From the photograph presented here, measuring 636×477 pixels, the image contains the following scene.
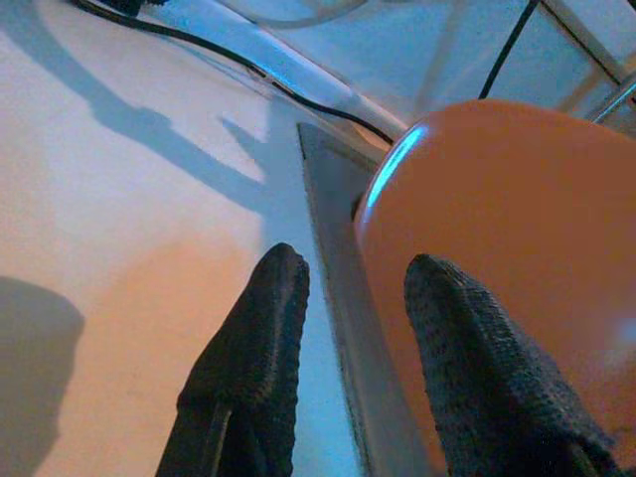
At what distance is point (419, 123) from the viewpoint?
23.9cm

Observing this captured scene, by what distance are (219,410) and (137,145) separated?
17.3 cm

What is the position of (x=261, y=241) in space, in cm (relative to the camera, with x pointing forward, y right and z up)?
(19.9, -2.8, 0.1)

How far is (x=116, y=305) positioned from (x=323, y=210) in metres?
0.152

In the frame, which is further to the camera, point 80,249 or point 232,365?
point 80,249

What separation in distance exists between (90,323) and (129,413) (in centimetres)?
3.0

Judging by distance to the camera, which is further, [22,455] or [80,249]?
[80,249]

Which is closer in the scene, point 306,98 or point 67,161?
point 67,161

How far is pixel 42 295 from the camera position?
0.117m

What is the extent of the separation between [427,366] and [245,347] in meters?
0.040

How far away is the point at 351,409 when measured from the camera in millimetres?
150

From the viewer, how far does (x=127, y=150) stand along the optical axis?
0.188m

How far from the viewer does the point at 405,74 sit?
40.3 centimetres

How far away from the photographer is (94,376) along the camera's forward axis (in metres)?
0.110

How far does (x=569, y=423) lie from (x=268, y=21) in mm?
387

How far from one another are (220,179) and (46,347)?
128 millimetres

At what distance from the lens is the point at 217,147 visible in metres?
0.239

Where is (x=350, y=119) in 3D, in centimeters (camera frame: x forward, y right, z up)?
(41.5, 3.2, 13.0)

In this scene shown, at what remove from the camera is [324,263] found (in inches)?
8.53

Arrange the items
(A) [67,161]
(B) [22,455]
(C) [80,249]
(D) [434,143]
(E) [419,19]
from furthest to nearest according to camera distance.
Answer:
(E) [419,19] → (D) [434,143] → (A) [67,161] → (C) [80,249] → (B) [22,455]

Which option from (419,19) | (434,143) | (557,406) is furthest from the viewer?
(419,19)

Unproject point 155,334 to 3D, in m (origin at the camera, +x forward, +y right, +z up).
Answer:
(0.129, -0.053, -0.029)

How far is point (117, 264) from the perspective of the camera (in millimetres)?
139
